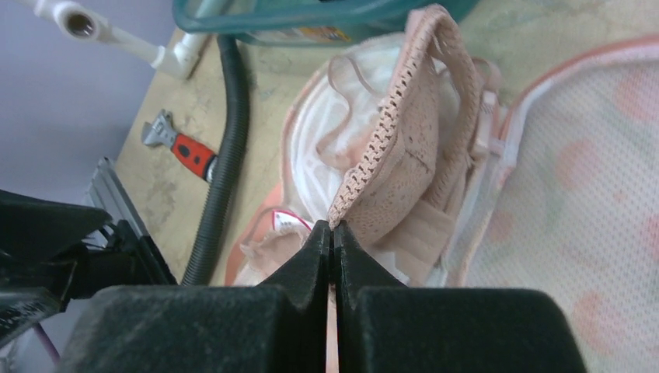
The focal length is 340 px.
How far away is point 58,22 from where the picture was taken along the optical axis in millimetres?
359

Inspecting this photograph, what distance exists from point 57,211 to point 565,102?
344 millimetres

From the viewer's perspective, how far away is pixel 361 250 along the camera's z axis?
0.344 ft

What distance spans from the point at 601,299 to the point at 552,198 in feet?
0.186

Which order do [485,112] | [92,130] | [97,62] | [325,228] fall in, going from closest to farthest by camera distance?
[325,228] → [485,112] → [97,62] → [92,130]

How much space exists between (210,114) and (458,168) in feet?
1.147

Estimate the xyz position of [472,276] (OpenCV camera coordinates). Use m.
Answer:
(0.084, 0.052, 0.207)

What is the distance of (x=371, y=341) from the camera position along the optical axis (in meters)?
0.032

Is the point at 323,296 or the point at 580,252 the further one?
the point at 580,252

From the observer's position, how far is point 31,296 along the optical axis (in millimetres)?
168

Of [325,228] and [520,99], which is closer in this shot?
[325,228]

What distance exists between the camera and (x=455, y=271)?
203 mm

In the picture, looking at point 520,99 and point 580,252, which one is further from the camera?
point 520,99

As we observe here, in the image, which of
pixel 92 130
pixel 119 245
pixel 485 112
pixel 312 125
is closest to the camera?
pixel 485 112

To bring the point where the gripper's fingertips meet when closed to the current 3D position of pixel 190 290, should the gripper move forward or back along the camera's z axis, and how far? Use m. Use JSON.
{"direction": "back", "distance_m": 0.115}

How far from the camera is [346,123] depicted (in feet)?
0.893

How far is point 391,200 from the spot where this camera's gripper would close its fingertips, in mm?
33

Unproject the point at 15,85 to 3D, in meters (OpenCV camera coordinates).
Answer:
(-0.493, -0.165, 0.515)

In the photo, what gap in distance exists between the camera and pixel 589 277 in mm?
174

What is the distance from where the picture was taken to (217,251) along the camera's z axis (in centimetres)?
35.8

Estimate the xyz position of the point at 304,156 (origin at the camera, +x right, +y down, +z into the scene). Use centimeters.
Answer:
(-2.6, -3.0, 28.3)

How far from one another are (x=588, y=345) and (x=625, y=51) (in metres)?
0.159

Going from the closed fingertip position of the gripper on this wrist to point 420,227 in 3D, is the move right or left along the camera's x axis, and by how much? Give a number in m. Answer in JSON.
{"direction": "right", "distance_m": 0.049}

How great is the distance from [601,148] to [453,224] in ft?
0.293

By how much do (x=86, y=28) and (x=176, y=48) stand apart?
11.1cm

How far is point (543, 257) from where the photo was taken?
0.189 meters

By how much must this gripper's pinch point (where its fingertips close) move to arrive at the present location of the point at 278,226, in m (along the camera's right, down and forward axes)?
(-0.042, 0.011, 0.106)
